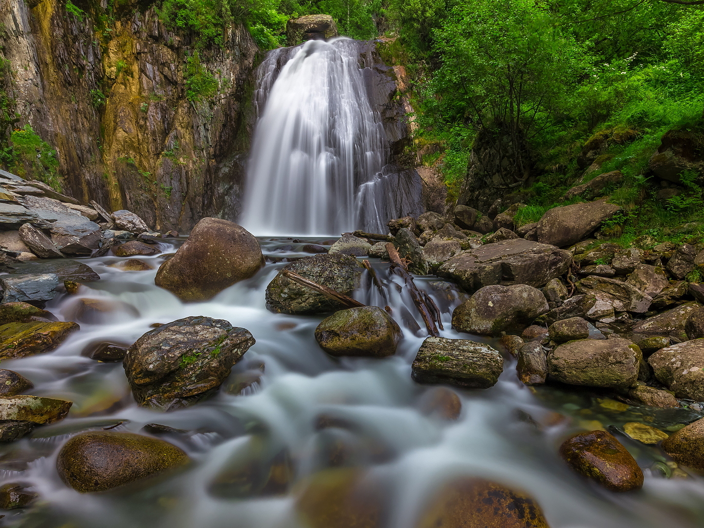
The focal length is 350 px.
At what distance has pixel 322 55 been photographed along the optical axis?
58.3 feet

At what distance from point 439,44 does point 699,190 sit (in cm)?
774

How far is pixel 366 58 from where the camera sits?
57.9 feet

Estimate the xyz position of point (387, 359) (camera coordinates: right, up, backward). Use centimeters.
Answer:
(51, -126, -454)

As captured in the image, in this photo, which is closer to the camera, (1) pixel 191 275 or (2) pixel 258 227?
(1) pixel 191 275

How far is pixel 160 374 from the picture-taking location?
3637 millimetres

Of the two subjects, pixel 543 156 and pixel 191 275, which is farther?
pixel 543 156

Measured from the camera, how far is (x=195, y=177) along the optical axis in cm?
1604

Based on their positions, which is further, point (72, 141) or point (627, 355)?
point (72, 141)

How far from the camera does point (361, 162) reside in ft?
49.1

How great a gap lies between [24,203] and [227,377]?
8370 mm

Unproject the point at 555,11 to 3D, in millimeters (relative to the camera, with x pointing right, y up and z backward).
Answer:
(5937, 7339, -9353)

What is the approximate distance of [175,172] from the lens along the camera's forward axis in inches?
619

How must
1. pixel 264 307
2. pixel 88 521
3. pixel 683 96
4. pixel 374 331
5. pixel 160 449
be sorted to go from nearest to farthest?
pixel 88 521 → pixel 160 449 → pixel 374 331 → pixel 264 307 → pixel 683 96

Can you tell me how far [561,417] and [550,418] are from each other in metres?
0.10

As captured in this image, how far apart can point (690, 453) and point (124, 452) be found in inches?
173

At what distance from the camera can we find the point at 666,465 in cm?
248

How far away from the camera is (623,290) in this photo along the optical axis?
4.72m

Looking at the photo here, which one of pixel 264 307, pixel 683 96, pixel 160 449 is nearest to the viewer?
pixel 160 449

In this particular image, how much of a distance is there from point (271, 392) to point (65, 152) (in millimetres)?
13957

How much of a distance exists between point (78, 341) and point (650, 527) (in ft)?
20.2

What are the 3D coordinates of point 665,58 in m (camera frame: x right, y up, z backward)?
(9.51, 6.24, -9.36)

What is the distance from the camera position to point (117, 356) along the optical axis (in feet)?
14.8
